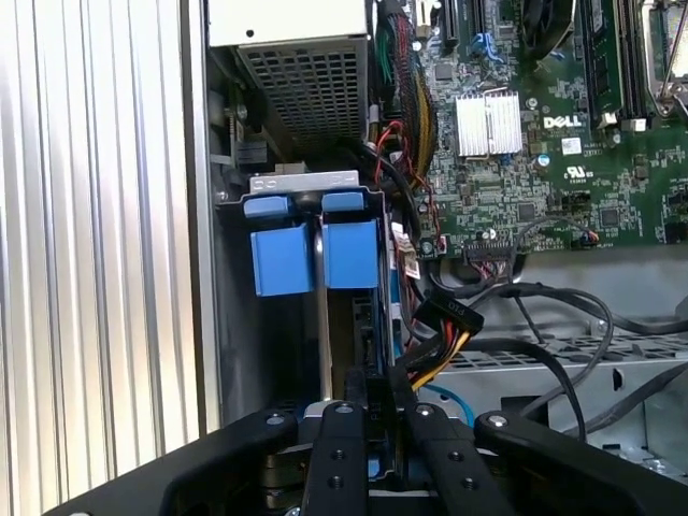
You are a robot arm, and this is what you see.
> The spot at pixel (611, 489) is how far from the camera?
Depth: 8.0 cm.
> What is the direct line distance between the case wall at (231, 344) and the disk at (349, 253)?
Looks like 7.2 cm.
> Determine whether the disk at (349, 253) is positioned at a distance of less than 8 cm from the camera. (Y/N)
N
> Tell me whether the spot at pixel (404, 397) is closer to the camera than the spot at pixel (190, 439). (Y/N)
Y
> Find the distance between the case wall at (231, 344) and the camera.
It's about 19.4 cm away.
> For the spot at pixel (315, 123) and the spot at pixel (202, 289), which is farther from the camera?
That would be the spot at pixel (315, 123).
